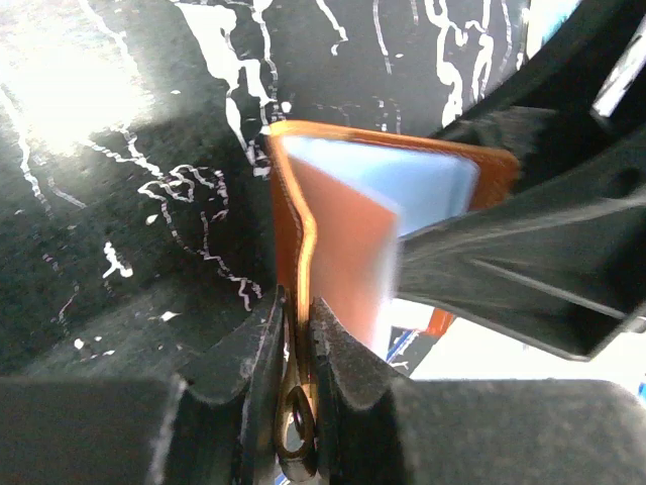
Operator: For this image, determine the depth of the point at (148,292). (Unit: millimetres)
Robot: 162 millimetres.
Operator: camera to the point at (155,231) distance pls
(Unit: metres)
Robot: 0.156 metres.
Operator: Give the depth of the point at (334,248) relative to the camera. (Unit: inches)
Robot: 5.6 inches.
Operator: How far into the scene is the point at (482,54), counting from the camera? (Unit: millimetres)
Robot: 290 millimetres.
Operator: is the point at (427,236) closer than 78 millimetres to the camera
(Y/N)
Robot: N.
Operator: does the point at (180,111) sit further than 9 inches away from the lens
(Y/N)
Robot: N.
